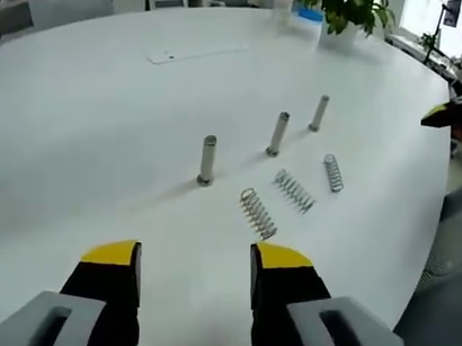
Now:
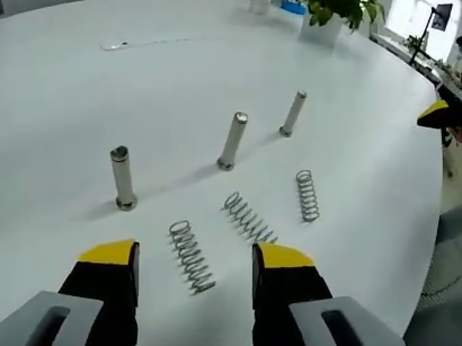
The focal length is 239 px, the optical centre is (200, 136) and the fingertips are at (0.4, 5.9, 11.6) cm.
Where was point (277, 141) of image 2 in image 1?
[307, 135]
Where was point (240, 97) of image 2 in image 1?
[276, 101]
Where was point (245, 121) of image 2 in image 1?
[287, 118]
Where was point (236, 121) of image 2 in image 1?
[281, 118]
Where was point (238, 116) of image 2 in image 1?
[283, 115]
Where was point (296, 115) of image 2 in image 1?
[322, 114]
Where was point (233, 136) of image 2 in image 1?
[279, 131]
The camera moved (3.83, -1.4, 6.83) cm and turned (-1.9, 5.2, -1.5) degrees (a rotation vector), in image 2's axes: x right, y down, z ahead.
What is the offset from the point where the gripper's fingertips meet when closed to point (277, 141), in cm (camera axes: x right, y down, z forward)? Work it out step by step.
In image 1: (307, 135)
Lens distortion: small
Corrected for the turn = (307, 135) rotated by (1.9, -5.2, 1.5) degrees = (282, 130)
Disparity in y = 130 - 141 = -11 px
Pixels from centre = 130 - 136 = -6 px
Depth = (focal length × move down - pixels from centre × move ahead) / disparity = (239 × (-1.4) - (-6) × 6.83) / (-11) = (-334.6 - (-40.98)) / (-11) = -293.62 / (-11) = 26.7 cm
Right of the camera ≈ 8.9 cm
Down from the camera ≈ 0.6 cm
Offset = (right, down, depth) - fingertips = (8.9, 0.6, 26.7) - (0.4, 5.9, 11.6) = (8.5, -5.3, 15.1) cm
Would closing now pinch that exact spot? no
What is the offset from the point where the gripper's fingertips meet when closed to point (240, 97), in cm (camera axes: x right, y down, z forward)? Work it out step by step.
In image 1: (276, 101)
Lens distortion: too large to triangulate
Depth by eye ≈ 32.6 cm
Right of the camera = (x - centre x) × depth / focal length = (240 - 200) × 32.6 / 239 = 5.5 cm
Down from the camera = (y - centre y) × depth / focal length = (97 - 136) × 32.6 / 239 = -5.3 cm
Offset = (right, down, depth) - fingertips = (5.5, -5.3, 32.6) - (0.4, 5.9, 11.6) = (5.1, -11.2, 21.0) cm
Would closing now pinch that exact spot? no
